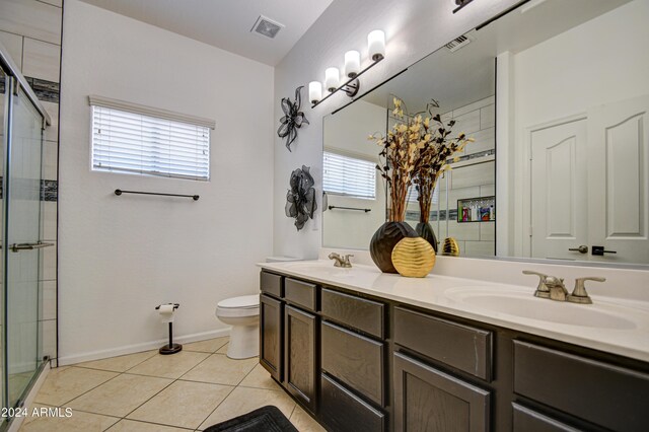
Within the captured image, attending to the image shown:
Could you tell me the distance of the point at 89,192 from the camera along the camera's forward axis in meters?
2.31

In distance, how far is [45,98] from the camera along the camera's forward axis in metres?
2.17

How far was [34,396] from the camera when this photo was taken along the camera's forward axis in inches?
69.5

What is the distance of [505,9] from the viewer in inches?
48.6

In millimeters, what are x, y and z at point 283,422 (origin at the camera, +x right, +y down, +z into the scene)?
(-214, 1076, 1498)

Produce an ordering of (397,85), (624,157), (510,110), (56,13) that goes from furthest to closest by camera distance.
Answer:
(56,13) > (397,85) > (510,110) > (624,157)

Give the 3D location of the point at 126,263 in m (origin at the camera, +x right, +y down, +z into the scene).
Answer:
(-1.68, 0.40, 2.43)

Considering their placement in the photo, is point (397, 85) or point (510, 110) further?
point (397, 85)

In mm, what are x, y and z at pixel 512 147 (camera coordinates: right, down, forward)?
(801, -291, 1223)

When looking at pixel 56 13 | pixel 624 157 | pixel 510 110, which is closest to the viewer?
pixel 624 157

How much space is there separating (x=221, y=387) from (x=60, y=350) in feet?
4.47

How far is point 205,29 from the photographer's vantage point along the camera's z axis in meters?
2.63

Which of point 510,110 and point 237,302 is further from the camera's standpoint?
point 237,302

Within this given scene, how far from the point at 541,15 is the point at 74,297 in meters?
3.33

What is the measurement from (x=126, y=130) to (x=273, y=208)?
4.90ft

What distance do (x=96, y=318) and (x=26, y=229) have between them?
888 millimetres

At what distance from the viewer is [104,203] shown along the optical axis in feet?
7.75

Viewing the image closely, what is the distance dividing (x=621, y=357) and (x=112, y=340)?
9.94 feet

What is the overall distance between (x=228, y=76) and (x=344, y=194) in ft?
6.11

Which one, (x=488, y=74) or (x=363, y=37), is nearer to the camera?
(x=488, y=74)

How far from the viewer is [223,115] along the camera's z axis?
9.59 feet

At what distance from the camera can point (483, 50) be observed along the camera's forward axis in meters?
1.33

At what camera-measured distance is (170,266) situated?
262cm
